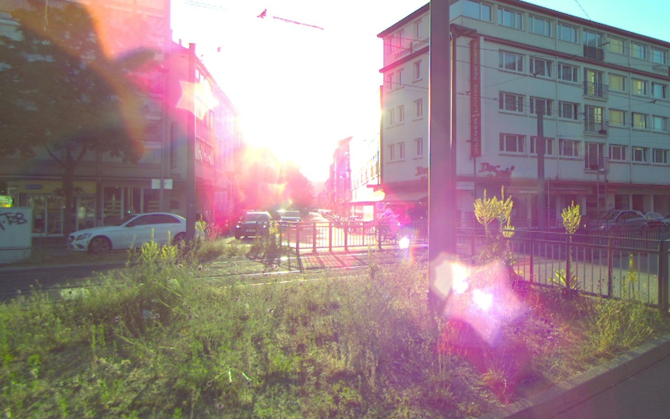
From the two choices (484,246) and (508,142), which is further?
(508,142)

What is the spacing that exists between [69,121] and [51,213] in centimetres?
845

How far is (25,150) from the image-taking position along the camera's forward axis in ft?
78.0

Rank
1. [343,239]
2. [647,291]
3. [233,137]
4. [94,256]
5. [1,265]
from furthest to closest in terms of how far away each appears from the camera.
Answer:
[233,137], [343,239], [94,256], [1,265], [647,291]

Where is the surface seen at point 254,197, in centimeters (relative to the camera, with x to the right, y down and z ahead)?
(-1238, -182, 7874)

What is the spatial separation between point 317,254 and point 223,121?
40.4 meters

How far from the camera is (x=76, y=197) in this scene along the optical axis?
29.5m

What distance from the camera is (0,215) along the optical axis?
13.9 metres

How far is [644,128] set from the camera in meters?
40.9

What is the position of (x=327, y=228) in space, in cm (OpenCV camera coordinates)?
(-23, 62, 1720)

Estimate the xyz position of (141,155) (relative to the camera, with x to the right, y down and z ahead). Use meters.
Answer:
(-11.66, -3.19, 30.79)

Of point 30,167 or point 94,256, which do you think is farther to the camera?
point 30,167

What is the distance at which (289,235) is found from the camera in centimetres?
1702

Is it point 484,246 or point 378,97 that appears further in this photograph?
point 378,97

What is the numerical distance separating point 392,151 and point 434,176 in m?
34.5

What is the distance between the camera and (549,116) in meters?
35.7

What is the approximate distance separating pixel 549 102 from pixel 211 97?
2891 cm

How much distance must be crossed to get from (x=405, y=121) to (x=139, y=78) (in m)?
19.6

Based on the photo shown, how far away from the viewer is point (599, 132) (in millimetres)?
38161

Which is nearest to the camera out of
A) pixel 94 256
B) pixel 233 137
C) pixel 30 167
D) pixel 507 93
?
pixel 94 256

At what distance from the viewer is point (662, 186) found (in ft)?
138

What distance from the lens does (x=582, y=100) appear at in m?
37.6

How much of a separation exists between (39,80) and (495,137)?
2645cm
